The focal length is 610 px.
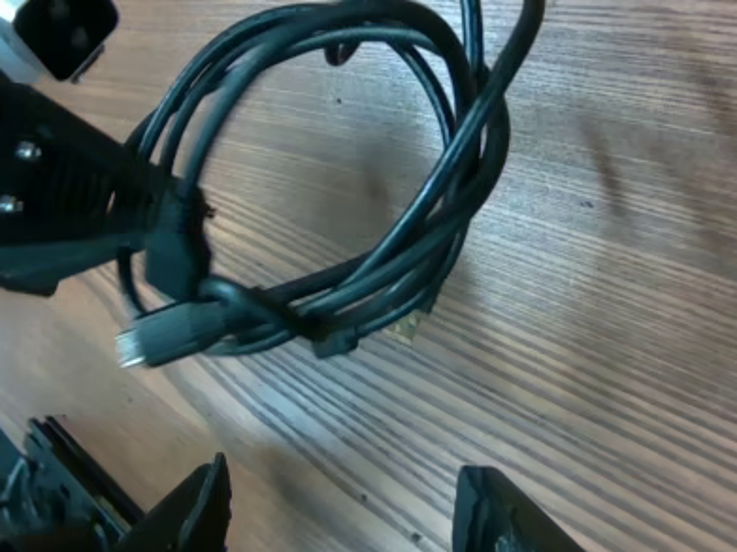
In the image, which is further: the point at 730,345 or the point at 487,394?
the point at 487,394

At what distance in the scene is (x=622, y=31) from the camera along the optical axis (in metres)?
0.245

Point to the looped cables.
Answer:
[455,178]

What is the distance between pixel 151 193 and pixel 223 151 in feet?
0.588

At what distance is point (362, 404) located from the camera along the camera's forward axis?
1.029ft

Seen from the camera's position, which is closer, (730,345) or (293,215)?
(730,345)

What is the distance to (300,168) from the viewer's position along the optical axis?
13.60 inches

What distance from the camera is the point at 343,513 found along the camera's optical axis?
0.318 m

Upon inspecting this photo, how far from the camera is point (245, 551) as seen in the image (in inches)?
14.20

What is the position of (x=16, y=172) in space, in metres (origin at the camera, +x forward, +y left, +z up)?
(0.205, 0.122, 0.036)

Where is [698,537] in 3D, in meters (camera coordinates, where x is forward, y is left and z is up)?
(0.223, -0.119, -0.095)

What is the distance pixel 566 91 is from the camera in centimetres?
25.7

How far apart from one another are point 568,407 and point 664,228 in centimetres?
8.0

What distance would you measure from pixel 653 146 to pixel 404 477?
0.604ft

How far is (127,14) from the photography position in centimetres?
46.1

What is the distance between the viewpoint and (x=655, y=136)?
0.775 ft

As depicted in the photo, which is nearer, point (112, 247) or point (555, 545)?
point (555, 545)

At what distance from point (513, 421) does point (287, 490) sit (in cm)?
14.5
